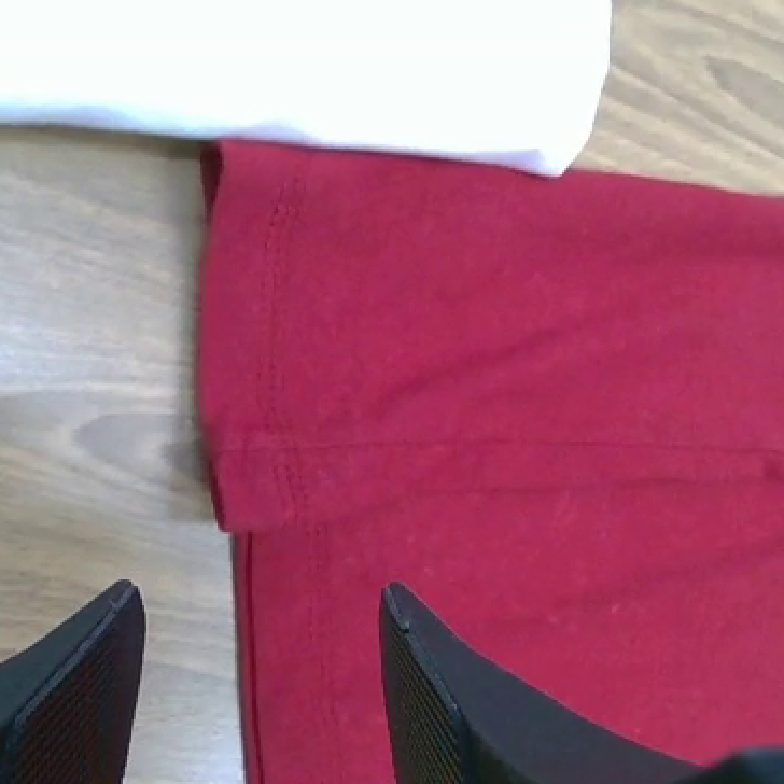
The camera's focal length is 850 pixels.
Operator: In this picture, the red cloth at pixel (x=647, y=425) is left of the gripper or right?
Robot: Right.
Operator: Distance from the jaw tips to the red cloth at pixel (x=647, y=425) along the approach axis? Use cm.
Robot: 11.3 centimetres.
